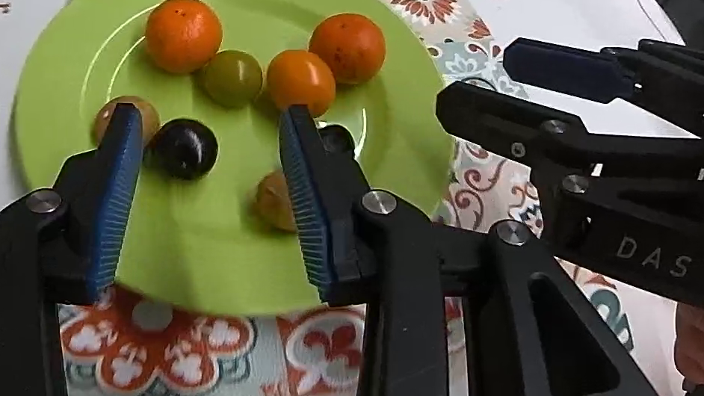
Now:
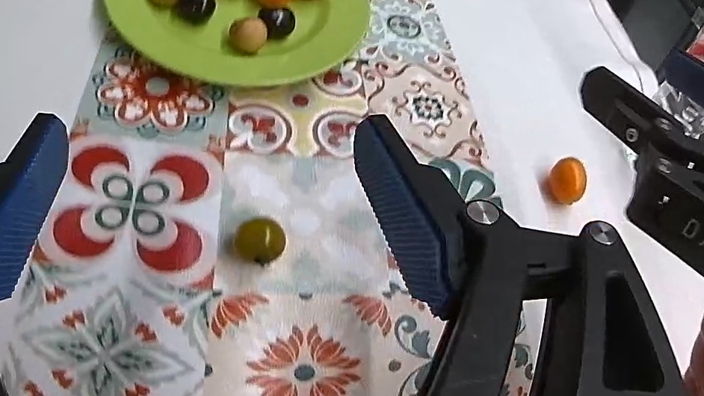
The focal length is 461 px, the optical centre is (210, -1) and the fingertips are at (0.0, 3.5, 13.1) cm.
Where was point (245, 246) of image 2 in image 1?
out of view
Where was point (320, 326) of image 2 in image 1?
out of view
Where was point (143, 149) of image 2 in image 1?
out of view
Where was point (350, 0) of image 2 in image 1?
[414, 80]
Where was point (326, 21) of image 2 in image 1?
[390, 129]
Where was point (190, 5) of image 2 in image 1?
[179, 158]
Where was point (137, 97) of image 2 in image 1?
[125, 343]
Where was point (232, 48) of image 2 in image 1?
[262, 225]
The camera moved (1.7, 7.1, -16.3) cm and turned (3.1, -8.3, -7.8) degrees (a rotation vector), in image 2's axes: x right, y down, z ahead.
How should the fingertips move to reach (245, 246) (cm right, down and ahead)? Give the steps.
In image 1: out of view, so can't triangulate
Depth: about 20.7 cm
Right of the camera: about 1.7 cm
Down from the camera: about 12.4 cm
From the fingertips = (right, down, depth) - fingertips = (1.7, 12.4, 20.7) - (0.0, 3.5, 13.1) = (1.7, 8.9, 7.6) cm
Between the fingers? no
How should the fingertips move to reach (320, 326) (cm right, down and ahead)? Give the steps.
In image 1: out of view, so can't triangulate
Depth: about 18.8 cm
Right of the camera: about 5.7 cm
Down from the camera: about 16.8 cm
From the fingertips = (right, down, depth) - fingertips = (5.7, 16.8, 18.8) - (0.0, 3.5, 13.1) = (5.7, 13.3, 5.7) cm
Between the fingers? no
